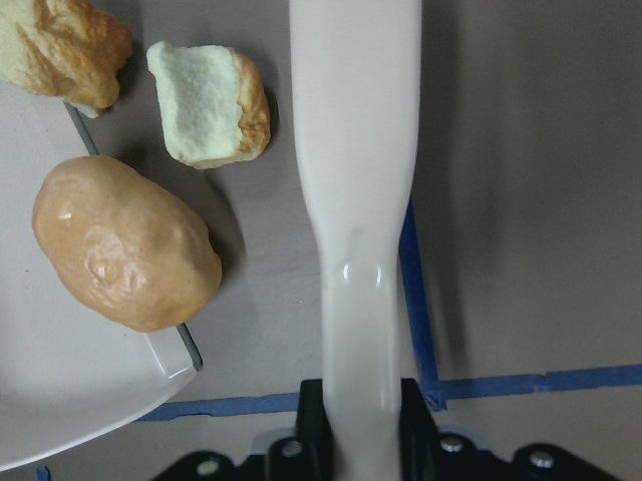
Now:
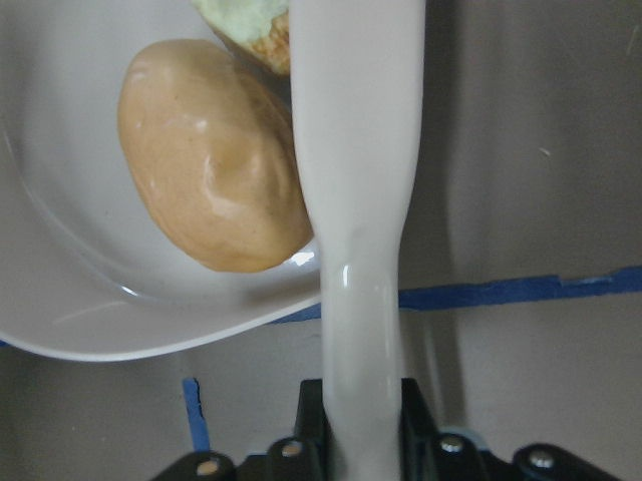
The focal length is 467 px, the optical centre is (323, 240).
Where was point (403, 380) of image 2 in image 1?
on the gripper
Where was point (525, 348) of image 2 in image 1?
hidden
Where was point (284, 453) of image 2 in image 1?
on the gripper
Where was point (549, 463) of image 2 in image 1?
on the gripper
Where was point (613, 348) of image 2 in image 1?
hidden
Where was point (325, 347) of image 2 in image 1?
moved
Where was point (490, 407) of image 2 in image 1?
out of view
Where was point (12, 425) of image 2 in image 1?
out of view
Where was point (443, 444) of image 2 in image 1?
on the gripper
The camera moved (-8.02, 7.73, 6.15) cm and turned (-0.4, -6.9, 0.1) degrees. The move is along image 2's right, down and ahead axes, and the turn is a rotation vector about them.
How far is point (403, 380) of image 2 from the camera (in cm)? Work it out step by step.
Match in image 1: it moves with the camera, so can't triangulate
Estimated depth ≈ 15.6 cm
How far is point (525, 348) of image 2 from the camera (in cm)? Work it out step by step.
Match in image 1: hidden, so can't triangulate
Estimated depth ≈ 19.8 cm
